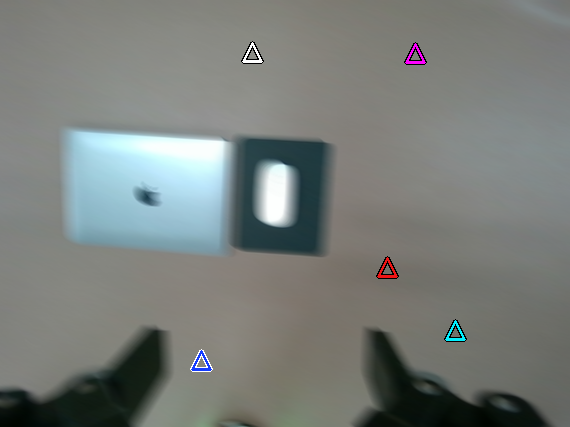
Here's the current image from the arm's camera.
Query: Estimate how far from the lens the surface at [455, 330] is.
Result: 0.656 meters.
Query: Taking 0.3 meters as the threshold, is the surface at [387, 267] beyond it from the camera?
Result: Yes.
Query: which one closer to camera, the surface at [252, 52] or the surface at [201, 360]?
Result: The surface at [252, 52].
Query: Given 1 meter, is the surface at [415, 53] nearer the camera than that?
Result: Yes.
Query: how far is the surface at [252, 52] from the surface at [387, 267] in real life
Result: 0.455 meters.
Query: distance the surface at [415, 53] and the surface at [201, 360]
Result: 0.694 meters.
